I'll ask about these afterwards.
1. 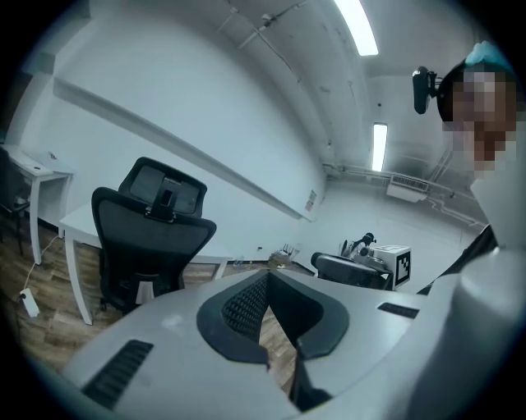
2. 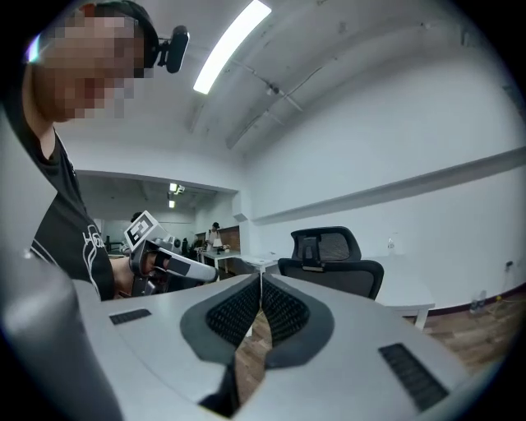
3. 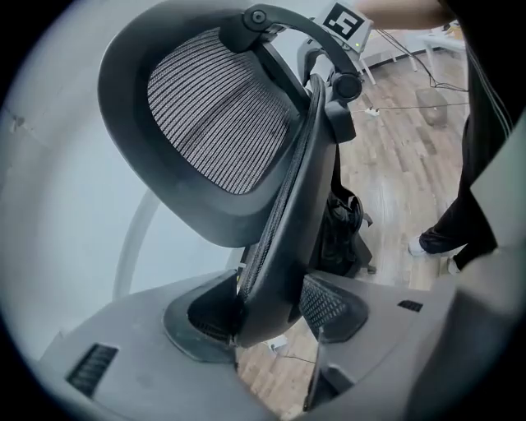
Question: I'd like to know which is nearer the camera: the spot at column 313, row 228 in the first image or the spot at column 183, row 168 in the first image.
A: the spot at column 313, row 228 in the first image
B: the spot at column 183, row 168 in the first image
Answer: B: the spot at column 183, row 168 in the first image

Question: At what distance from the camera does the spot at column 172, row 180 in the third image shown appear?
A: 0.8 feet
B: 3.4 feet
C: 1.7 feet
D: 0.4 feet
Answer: D: 0.4 feet

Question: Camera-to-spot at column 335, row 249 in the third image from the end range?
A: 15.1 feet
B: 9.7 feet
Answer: B: 9.7 feet

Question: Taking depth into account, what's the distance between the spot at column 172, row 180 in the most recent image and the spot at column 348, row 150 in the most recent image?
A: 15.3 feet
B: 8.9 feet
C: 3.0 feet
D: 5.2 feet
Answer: D: 5.2 feet

